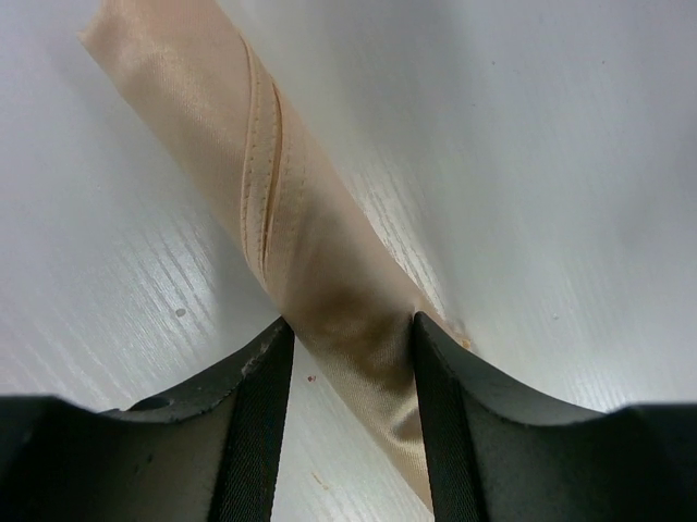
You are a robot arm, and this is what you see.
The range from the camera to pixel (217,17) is 12 cm.
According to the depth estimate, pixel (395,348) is 14 cm from the camera.
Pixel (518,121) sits 16 cm from the camera.
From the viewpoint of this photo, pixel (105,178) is 13 cm away.
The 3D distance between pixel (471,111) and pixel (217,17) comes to 9 cm.
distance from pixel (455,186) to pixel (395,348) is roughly 6 cm
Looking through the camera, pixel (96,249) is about 14 cm away.
